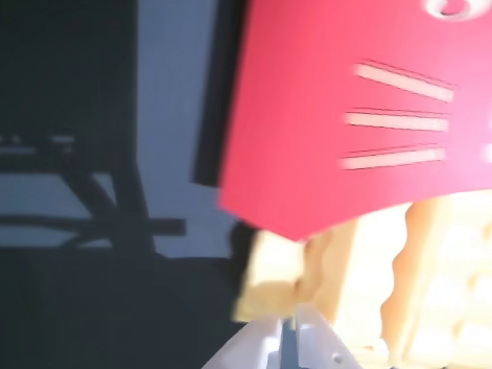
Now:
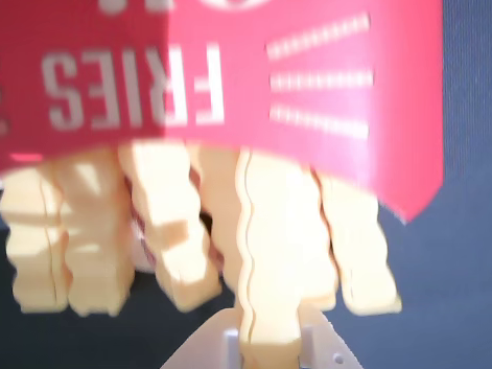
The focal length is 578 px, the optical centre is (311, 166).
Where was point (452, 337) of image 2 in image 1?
out of view
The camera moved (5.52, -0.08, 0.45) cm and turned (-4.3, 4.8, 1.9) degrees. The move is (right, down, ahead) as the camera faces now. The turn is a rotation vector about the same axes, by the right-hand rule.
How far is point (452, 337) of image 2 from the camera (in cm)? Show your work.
In image 1: out of view, so can't triangulate
Depth ≈ 15.9 cm
